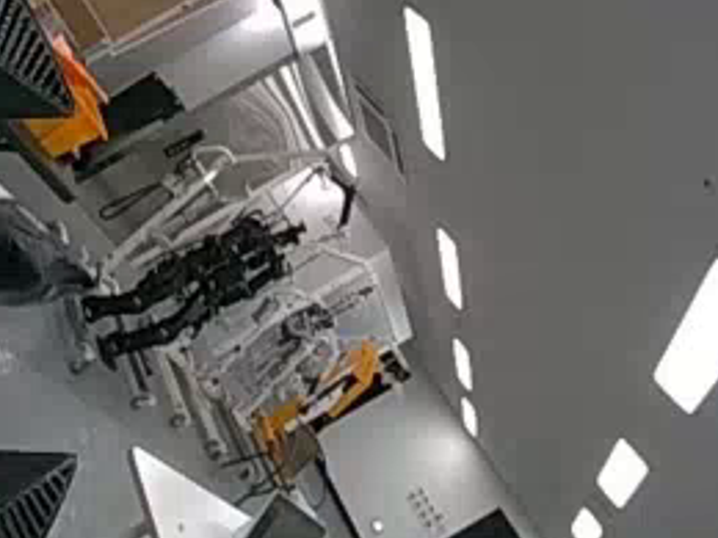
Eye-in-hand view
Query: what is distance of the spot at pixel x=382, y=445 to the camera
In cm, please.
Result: 774.4 cm.
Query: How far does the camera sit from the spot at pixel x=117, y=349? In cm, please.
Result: Roughly 329.5 cm.
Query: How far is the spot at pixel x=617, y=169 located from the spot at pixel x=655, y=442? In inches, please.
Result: About 82.7 in.
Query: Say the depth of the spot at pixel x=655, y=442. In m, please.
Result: I'd estimate 4.138 m.
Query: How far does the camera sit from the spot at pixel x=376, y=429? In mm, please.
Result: The camera is 7794 mm from the spot at pixel x=376, y=429.
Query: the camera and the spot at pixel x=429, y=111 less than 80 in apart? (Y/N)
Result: N.
